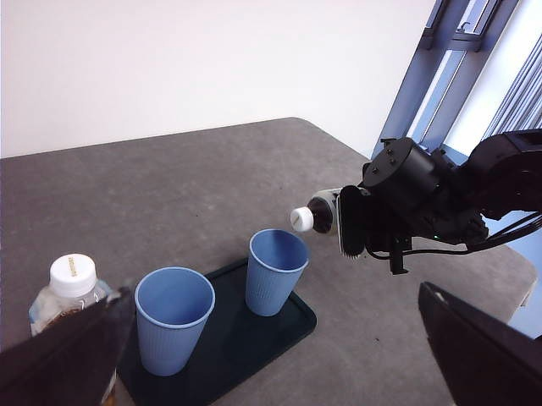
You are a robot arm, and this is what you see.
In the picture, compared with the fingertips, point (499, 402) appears lower.
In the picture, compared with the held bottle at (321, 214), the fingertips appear lower.
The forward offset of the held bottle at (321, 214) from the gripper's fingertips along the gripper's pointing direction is 33.9 cm.
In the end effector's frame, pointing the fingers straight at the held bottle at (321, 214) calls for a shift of 5.4 cm right and 11.0 cm down.
